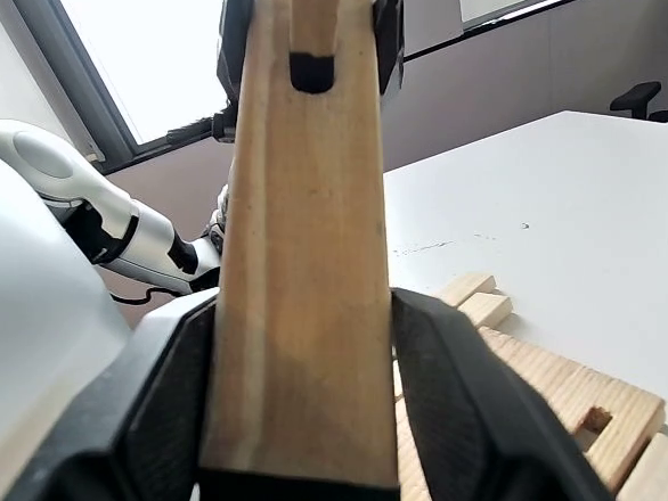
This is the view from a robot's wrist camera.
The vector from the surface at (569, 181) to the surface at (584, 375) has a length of 16.1 inches.
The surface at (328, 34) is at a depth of 4.4 inches.
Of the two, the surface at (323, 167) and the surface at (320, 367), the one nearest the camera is the surface at (320, 367).
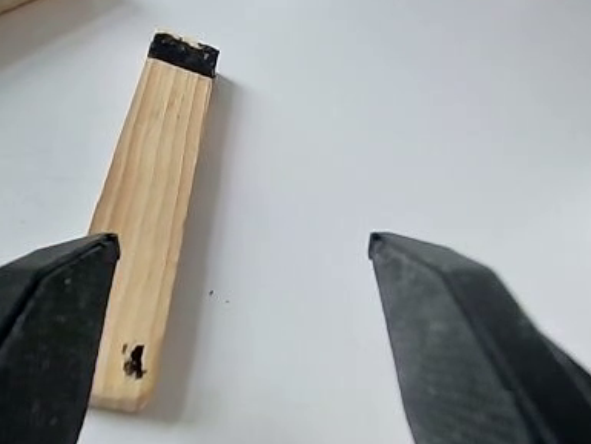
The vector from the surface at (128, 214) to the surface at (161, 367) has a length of 1.7 inches.
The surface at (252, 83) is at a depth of 7.5 inches.
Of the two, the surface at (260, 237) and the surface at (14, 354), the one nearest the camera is the surface at (14, 354).
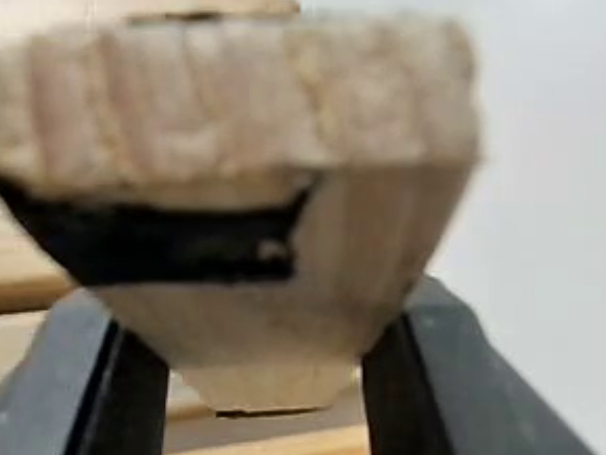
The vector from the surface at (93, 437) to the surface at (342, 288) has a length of 1.1 inches.
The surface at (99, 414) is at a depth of 2.5 inches.
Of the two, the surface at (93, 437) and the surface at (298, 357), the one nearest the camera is the surface at (93, 437).
